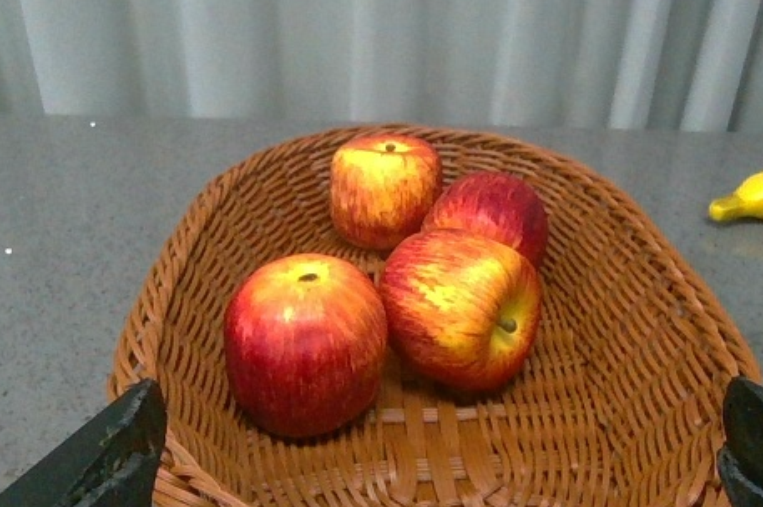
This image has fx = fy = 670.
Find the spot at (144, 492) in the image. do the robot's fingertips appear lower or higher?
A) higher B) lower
A) higher
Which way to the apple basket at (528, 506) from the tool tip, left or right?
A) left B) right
B) right
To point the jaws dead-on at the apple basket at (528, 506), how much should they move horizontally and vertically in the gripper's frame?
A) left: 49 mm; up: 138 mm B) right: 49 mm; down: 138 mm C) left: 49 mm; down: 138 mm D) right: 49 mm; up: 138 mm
B) right: 49 mm; down: 138 mm
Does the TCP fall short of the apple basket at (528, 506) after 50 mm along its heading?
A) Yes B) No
A) Yes
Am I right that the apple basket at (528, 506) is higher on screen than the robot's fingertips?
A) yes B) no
B) no
